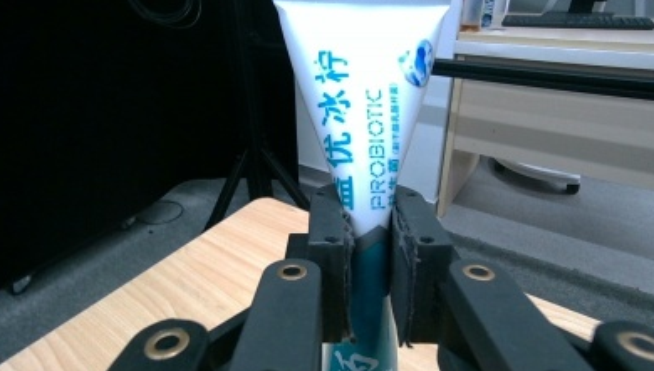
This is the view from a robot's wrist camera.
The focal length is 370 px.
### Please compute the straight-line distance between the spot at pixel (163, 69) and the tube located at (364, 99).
about 1484 mm

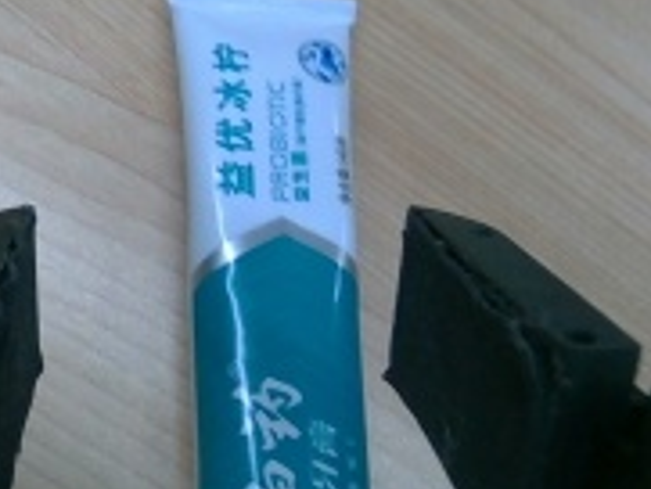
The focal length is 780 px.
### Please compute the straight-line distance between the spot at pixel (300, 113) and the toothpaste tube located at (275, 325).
about 49 mm

